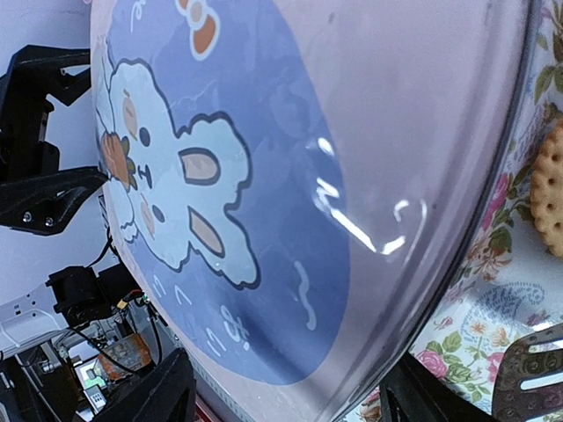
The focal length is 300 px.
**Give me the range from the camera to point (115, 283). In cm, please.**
40.8

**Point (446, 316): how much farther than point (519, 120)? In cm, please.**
4.7

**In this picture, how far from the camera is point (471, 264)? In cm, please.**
8.6

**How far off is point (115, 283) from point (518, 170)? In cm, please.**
48.9

